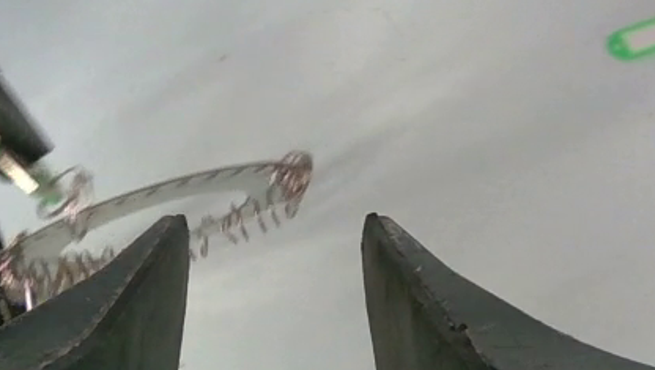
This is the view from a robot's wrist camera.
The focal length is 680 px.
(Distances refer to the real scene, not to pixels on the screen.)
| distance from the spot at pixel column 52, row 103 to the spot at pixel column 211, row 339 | 22cm |
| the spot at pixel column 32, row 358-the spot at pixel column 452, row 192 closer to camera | The spot at pixel column 32, row 358 |
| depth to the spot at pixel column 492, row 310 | 9cm |
